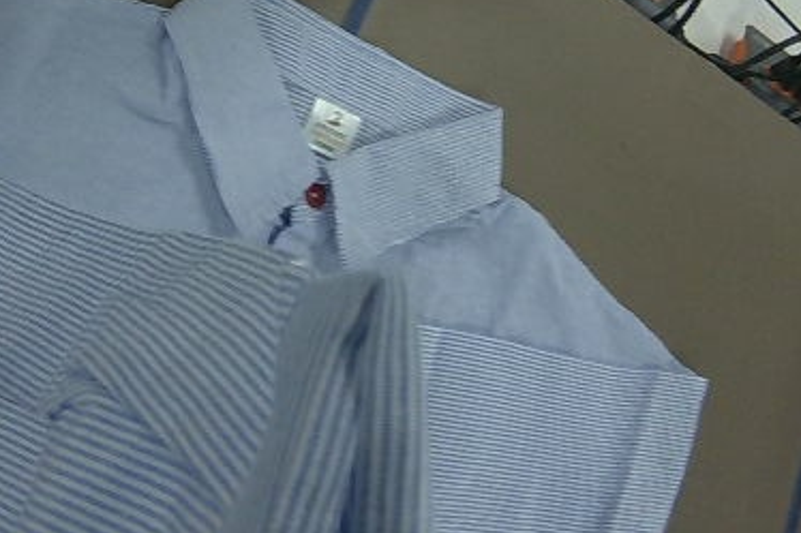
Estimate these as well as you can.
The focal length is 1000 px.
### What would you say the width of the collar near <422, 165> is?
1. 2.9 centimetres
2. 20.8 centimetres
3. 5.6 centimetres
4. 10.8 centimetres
4

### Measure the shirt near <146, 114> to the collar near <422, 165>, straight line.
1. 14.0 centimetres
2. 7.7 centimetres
1

